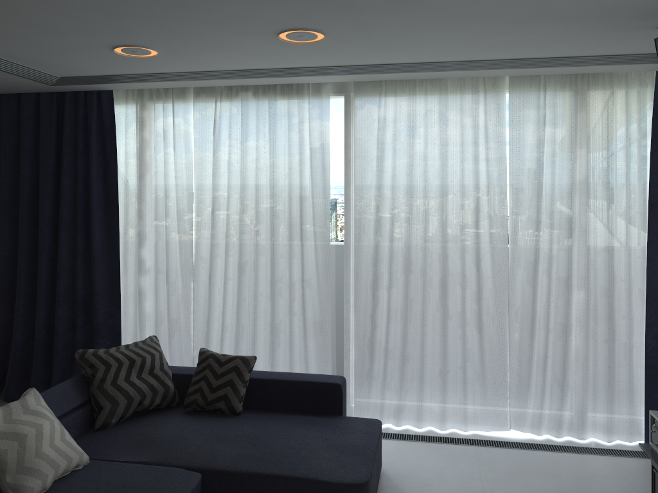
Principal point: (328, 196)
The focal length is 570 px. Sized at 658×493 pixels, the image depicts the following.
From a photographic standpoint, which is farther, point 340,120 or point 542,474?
point 340,120

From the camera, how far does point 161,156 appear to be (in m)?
4.58

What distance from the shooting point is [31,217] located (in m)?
4.69

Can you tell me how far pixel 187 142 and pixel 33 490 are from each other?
8.69ft

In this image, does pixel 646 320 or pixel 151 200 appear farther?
pixel 151 200

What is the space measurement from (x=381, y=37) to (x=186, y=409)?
8.47 feet

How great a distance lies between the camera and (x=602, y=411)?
3.93 metres

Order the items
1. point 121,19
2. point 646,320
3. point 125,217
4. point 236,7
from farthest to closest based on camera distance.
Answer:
point 125,217
point 646,320
point 121,19
point 236,7

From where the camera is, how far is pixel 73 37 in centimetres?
305

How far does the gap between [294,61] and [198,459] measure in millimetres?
2361

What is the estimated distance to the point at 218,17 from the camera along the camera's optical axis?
8.90 feet

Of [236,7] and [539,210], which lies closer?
[236,7]

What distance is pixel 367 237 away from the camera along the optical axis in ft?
14.0

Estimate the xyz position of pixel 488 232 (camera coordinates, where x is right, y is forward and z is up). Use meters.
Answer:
(1.14, 4.06, -0.26)

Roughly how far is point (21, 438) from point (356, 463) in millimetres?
1632

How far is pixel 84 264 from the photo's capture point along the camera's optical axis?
4618 mm

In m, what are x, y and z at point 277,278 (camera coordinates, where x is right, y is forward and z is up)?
(-0.40, 4.37, -0.64)

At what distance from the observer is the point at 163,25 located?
9.34ft

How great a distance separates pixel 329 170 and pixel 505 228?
135cm

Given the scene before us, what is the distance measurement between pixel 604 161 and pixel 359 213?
1.74 m

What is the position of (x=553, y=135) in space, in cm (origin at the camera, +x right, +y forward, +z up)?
(158, 398, 42)

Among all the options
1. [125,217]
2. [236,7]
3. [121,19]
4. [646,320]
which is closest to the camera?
[236,7]

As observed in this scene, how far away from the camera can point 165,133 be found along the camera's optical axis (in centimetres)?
451
